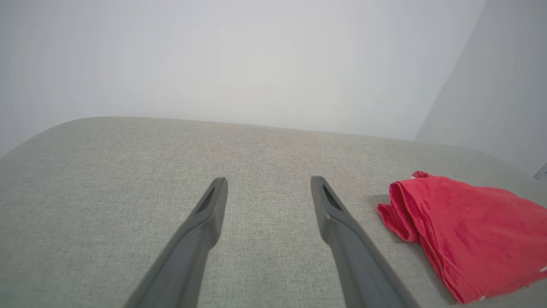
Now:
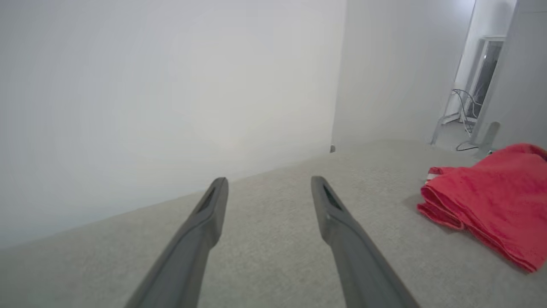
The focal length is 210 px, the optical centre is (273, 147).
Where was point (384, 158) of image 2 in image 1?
[450, 153]
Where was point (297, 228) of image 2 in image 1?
[362, 163]
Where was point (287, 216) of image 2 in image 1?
[356, 156]
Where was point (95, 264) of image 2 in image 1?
[235, 139]
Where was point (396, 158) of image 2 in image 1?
[460, 156]
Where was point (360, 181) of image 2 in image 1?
[420, 158]
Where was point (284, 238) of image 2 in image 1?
[352, 165]
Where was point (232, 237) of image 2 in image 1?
[317, 153]
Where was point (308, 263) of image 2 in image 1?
[365, 180]
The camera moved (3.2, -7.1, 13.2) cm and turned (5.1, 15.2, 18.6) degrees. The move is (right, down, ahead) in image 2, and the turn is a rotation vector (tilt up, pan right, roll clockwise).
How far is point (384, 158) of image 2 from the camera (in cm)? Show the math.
Same point in image 1: (450, 153)
Lens distortion: small
With the camera's turn undone = (450, 153) rotated by (-5.1, -15.2, -18.6) degrees = (368, 129)
Parallax in y = 129 - 158 = -29 px
Pixels from centre = 129 - 147 = -18 px
Depth = (focal length * move down - pixels from centre * move ahead) / parallax = (210 * (-7.1) - (-18) * 13.2) / (-29) = (-1491 - (-237.6)) / (-29) = -1253.4 / (-29) = 43.2 cm
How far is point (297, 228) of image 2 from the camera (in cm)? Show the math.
Same point in image 1: (362, 163)
Lens distortion: small
With the camera's turn undone = (362, 163) rotated by (-5.1, -15.2, -18.6) degrees = (306, 161)
Parallax in y = 161 - 228 = -67 px
Pixels from centre = 161 - 147 = 14 px
Depth = (focal length * move down - pixels from centre * move ahead) / parallax = (210 * (-7.1) - 14 * 13.2) / (-67) = (-1491 - 184.8) / (-67) = -1675.8 / (-67) = 25.0 cm
